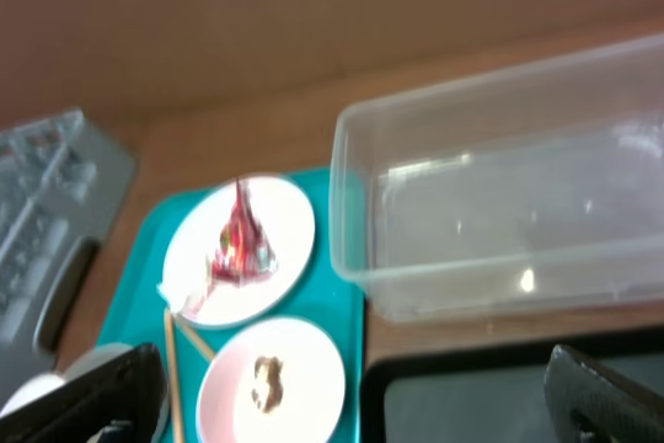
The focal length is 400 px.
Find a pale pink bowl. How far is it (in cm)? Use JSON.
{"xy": [289, 339], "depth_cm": 34.8}
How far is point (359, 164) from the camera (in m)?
0.418
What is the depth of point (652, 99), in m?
0.374
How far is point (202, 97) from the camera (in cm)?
66.4
